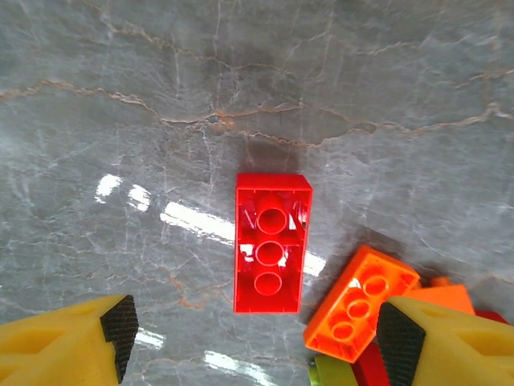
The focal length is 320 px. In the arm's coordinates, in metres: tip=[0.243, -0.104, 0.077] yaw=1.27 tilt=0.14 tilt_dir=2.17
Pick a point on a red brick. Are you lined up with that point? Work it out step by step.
Red brick: at (271, 243)
Where the gripper would land: (247, 236)
Gap right in the image: about 0.011 m
Gap up in the image: about -0.005 m
Image right, in the arm's axes = (cos(yaw), sin(yaw)) = (cos(1.27), sin(1.27)) = (0.296, 0.955)
Image up, in the arm's axes = (-sin(yaw), cos(yaw)) = (-0.955, 0.296)
Move = gap right * image right + gap up * image up = 0.011 * (0.296, 0.955) + (-0.005) * (-0.955, 0.296) = (0.008, 0.009) m
Goal = tip + move = (0.243, -0.104) + (0.008, 0.009) = (0.251, -0.095) m
Length of the move = sqrt(0.008^2 + 0.009^2) = 0.012 m
Lined up (within 0.02 m)? 0.012 < 0.02, so yes
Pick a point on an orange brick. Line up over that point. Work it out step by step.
Orange brick: at (361, 301)
Where the gripper would land: (247, 236)
Gap right in the image: about 0.058 m
Gap up in the image: about -0.045 m
Image right, in the arm's axes = (cos(yaw), sin(yaw)) = (cos(1.27), sin(1.27)) = (0.296, 0.955)
Image up, in the arm's axes = (-sin(yaw), cos(yaw)) = (-0.955, 0.296)
Move = gap right * image right + gap up * image up = 0.058 * (0.296, 0.955) + (-0.045) * (-0.955, 0.296) = (0.060, 0.042) m
Goal = tip + move = (0.243, -0.104) + (0.060, 0.042) = (0.303, -0.062) m
Length of the move = sqrt(0.060^2 + 0.042^2) = 0.073 m
Lined up before the move (within 0.02 m)? 0.073 >= 0.02, so no
